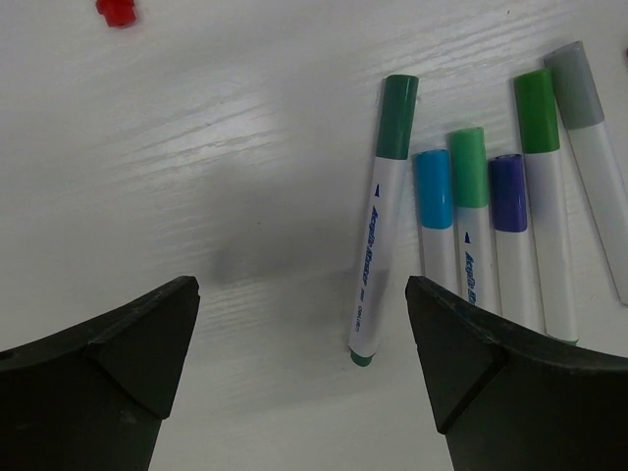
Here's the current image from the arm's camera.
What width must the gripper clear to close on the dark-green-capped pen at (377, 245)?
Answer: 0.5 inches.
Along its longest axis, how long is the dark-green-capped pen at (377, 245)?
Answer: 4.9 inches.
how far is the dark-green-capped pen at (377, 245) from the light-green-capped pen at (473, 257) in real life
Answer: 1.6 inches.
